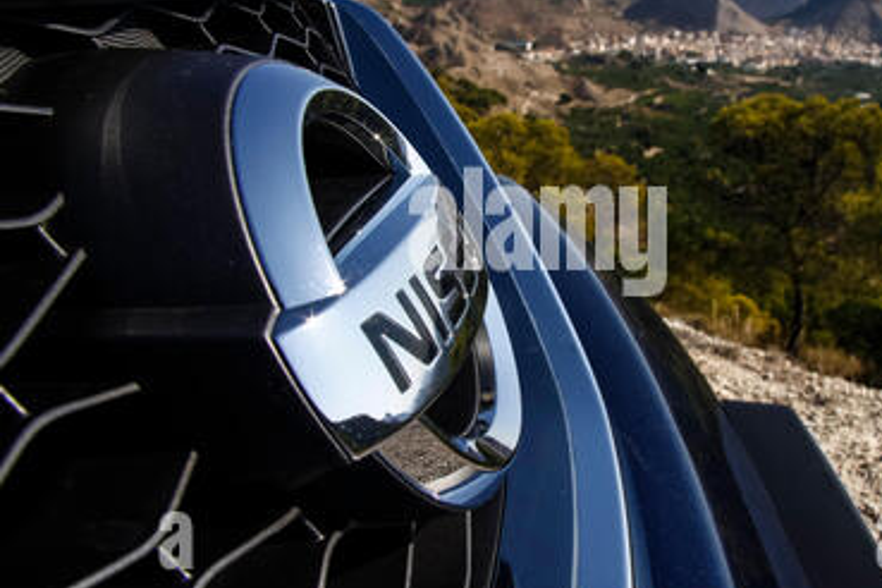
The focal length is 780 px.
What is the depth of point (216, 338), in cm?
19.5
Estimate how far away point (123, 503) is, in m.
0.194
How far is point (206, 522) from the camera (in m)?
0.195
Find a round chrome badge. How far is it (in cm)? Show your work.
Location: (374, 283)
Opposite edges: (264, 68), (479, 493)
Apparent span = √((479 - 264)² + (493 - 68)²) = 476 px
Actual span ≈ 12.0 cm
Depth = focal length × actual span / apparent span = 780 × 12.0 / 476 = 19.7 cm
